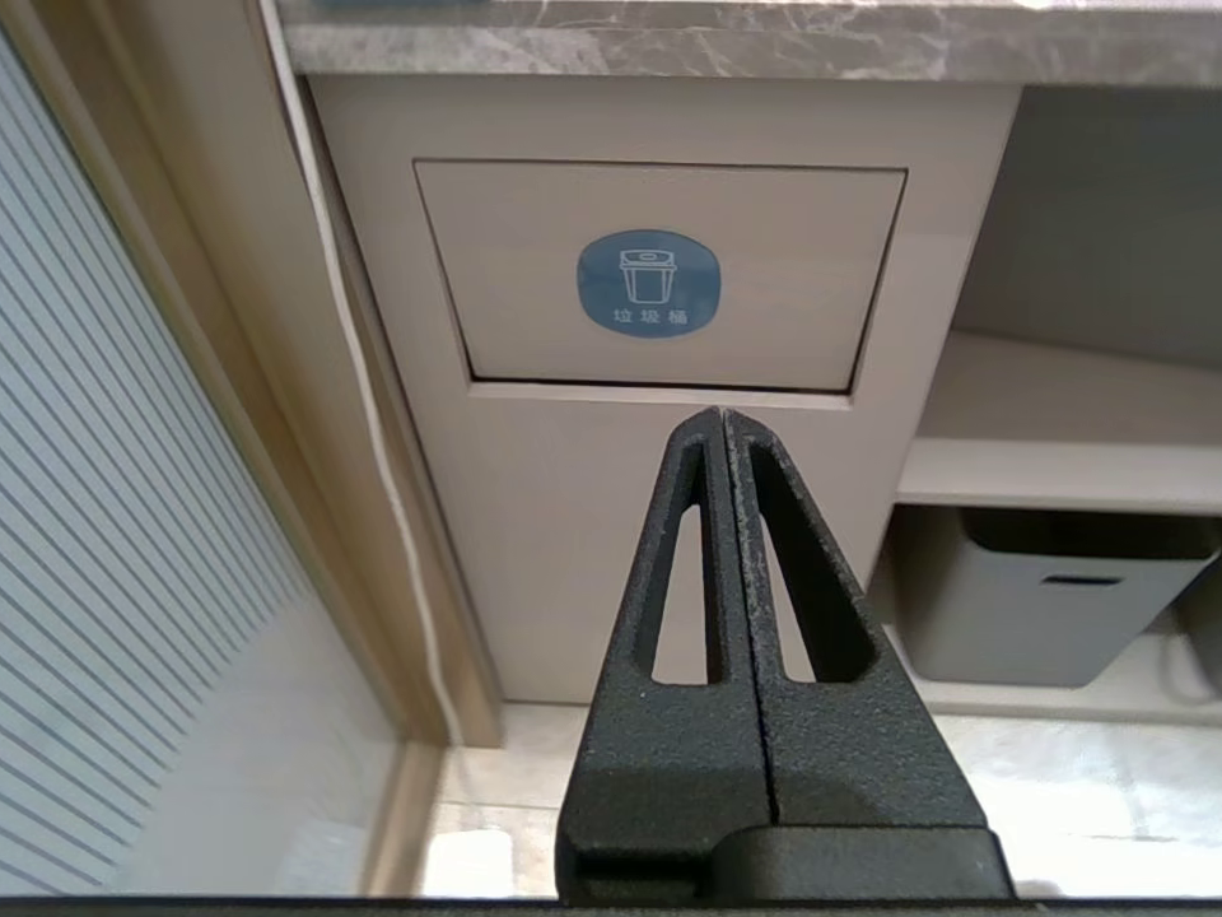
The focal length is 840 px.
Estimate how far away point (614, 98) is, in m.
0.466
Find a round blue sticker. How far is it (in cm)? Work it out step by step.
Location: (647, 271)
Opposite edges: (578, 283), (719, 283)
Apparent size = 719 - 578 = 141 px
Physical size ≈ 9.7 cm
Distance from the camera = focal length × physical size / apparent size = 840 × 9.7 / 141 = 57.8 cm
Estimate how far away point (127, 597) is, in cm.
46.4
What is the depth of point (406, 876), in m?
0.929
